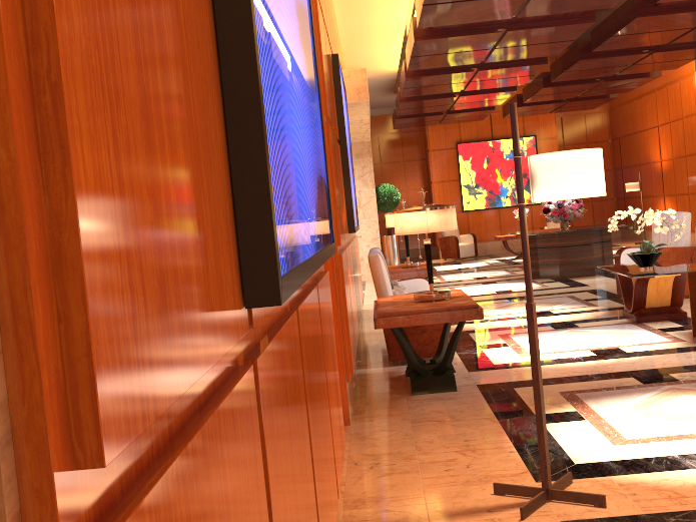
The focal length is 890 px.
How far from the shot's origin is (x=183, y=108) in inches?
41.0

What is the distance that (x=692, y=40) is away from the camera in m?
12.5

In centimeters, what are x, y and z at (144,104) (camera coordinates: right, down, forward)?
(-20, -15, 86)

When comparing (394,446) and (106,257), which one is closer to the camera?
(106,257)

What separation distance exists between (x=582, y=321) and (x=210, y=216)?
820 cm

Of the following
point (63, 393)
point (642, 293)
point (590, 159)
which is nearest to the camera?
point (63, 393)

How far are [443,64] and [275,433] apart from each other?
1144cm

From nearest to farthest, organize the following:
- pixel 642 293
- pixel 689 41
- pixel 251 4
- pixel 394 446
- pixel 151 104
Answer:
pixel 151 104 → pixel 251 4 → pixel 394 446 → pixel 642 293 → pixel 689 41

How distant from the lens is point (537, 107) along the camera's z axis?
19.6 meters

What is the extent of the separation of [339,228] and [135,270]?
473 centimetres

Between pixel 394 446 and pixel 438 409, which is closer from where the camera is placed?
pixel 394 446

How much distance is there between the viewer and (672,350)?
685cm

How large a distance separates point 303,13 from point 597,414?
320 cm

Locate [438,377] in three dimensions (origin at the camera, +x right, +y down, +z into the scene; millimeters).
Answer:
(630, 812, 6209)

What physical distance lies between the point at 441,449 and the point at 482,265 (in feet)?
47.0

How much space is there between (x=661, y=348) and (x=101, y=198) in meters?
6.87

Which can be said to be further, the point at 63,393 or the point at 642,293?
the point at 642,293

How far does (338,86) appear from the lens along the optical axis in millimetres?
7140

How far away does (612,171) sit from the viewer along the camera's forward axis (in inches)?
958

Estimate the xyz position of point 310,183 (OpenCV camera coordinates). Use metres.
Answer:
(-0.10, -0.21, 2.39)

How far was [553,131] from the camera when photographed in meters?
22.1

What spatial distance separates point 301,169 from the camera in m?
2.11

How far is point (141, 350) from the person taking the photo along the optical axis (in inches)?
30.1
